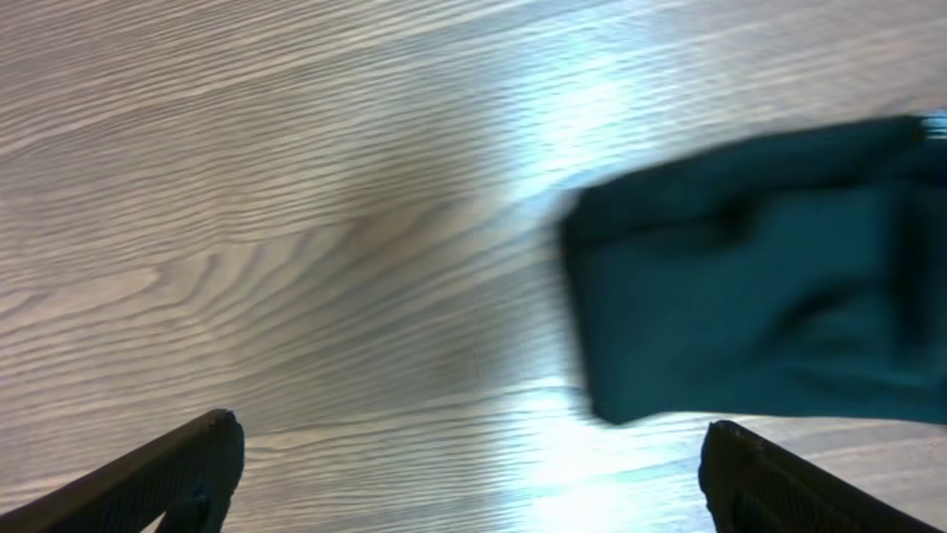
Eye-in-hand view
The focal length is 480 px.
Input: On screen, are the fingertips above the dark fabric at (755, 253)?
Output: No.
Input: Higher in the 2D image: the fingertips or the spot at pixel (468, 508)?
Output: The fingertips are higher in the 2D image.
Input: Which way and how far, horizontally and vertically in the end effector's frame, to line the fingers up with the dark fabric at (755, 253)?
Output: To center the dark fabric at (755, 253) on the tool axis, the gripper moves 15.6 cm to the right and 3.8 cm down.
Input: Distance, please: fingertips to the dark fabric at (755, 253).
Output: The gap between the jaw tips and the dark fabric at (755, 253) is about 23.6 cm.
